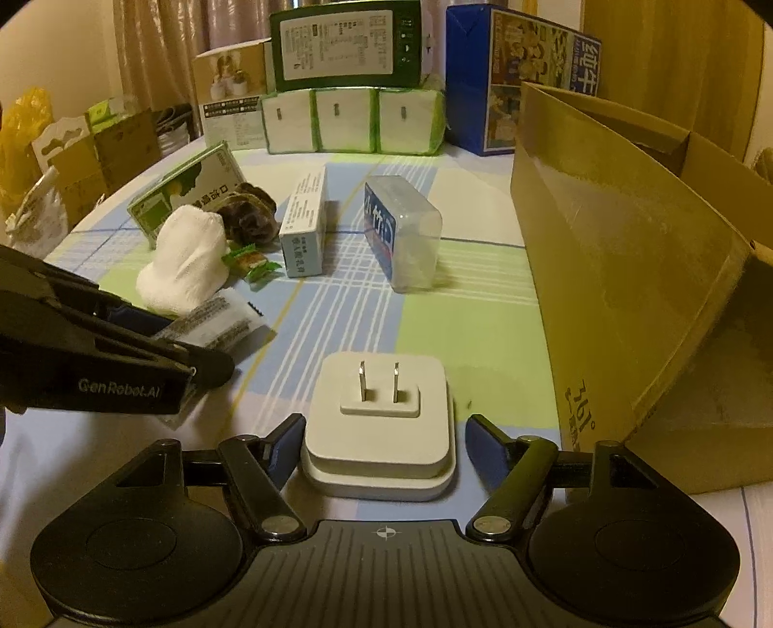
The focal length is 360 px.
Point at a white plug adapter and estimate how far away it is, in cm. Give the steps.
Position in the image: (379, 423)
Edge pixels: (307, 423), (453, 429)
Apparent size = √((453 - 307)² + (429 - 423)²) = 146 px
Actual size ≈ 5.1 cm
Depth = focal length · actual size / apparent size = 360 · 5.1 / 146 = 12.6 cm
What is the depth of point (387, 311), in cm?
23.1
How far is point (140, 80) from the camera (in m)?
1.175
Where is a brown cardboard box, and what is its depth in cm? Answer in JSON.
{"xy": [648, 232], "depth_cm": 8.9}
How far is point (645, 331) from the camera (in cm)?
9.2
